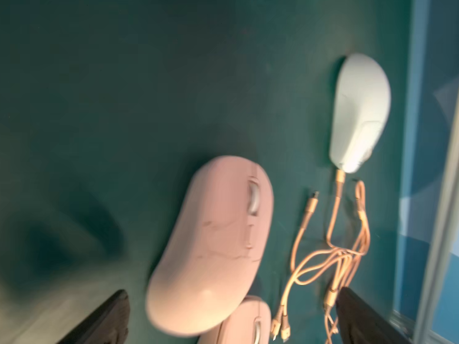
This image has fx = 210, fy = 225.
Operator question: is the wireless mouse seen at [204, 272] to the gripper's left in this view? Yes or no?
Yes.

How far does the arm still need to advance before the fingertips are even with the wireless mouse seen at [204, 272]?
Approximately 0.008 meters.

